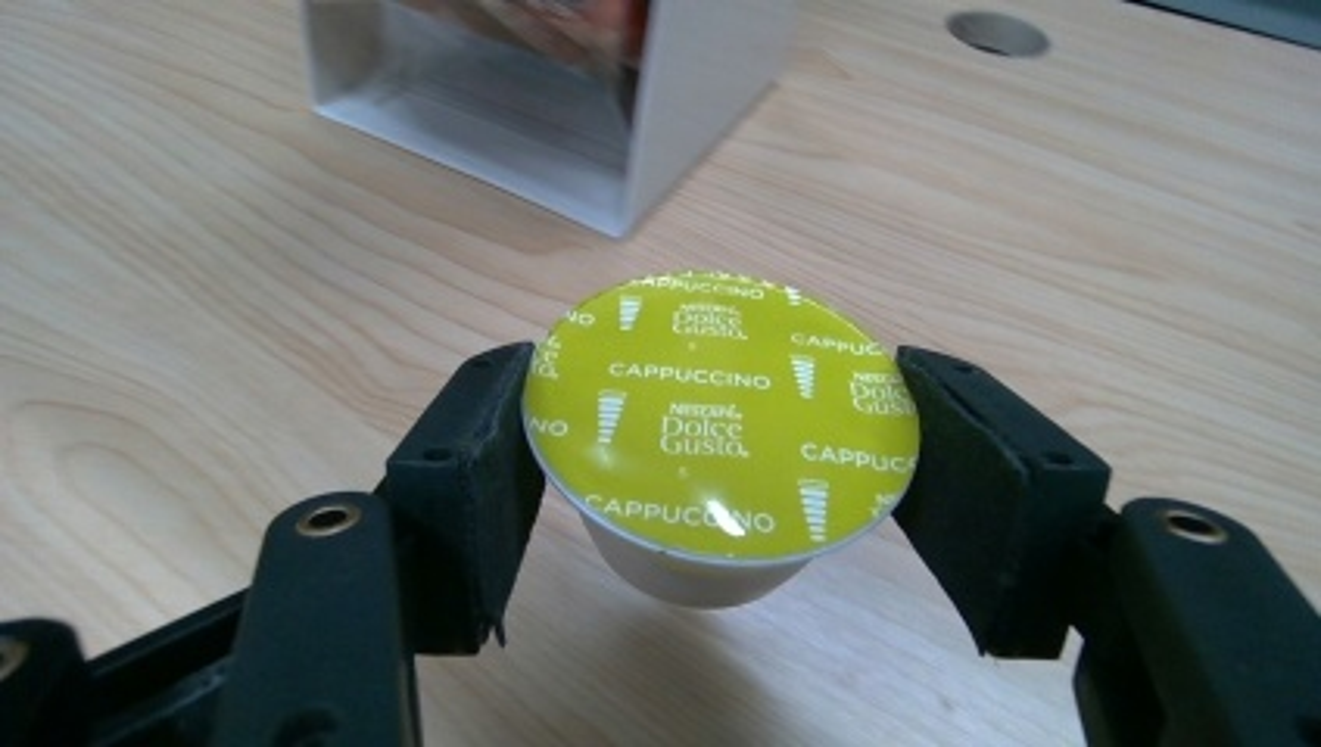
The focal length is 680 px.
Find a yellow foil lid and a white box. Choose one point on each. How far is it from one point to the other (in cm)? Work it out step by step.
Yellow foil lid: at (721, 412), depth ≈ 7.7 cm
White box: at (459, 98), depth ≈ 25.9 cm
Gap across the image ≈ 13.8 cm
Depth gap = 25.9 - 7.7 = 18.2 cm
Total distance = √(gap across the image² + depth gap²) = √(13.8² + 18.2²) = 22.8 cm
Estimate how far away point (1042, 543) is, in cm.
6.8
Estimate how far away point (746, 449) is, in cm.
7.4
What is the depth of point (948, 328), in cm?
19.9
